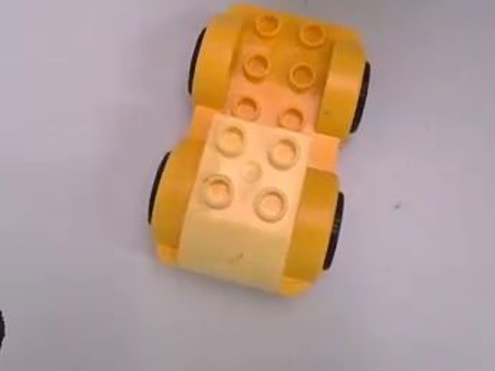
The axial distance from the jaws to the light yellow block seen at (238, 228) is 6 centimeters.
